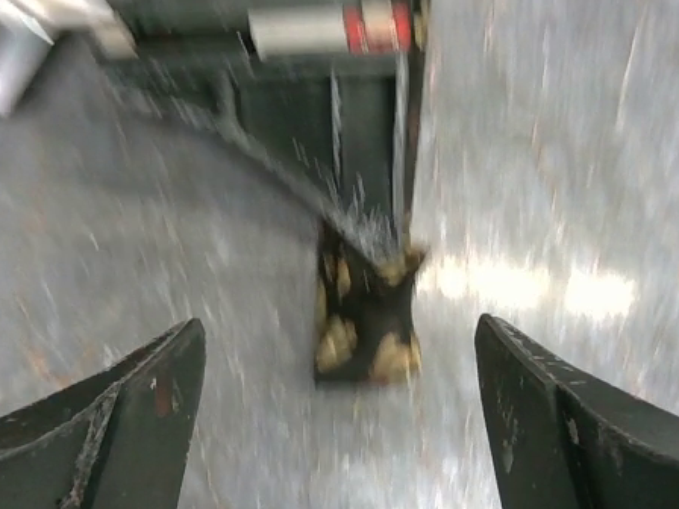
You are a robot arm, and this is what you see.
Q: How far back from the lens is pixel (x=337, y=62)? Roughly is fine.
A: Roughly 19 centimeters.
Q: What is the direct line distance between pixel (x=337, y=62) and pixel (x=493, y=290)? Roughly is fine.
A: Roughly 12 centimeters.
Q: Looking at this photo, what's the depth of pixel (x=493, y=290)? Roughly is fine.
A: Roughly 26 centimeters.
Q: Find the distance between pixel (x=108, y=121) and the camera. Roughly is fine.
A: Roughly 26 centimeters.
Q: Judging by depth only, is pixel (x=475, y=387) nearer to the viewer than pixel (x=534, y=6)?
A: Yes.
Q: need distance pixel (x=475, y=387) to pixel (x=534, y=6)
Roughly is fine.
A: Roughly 19 centimeters.
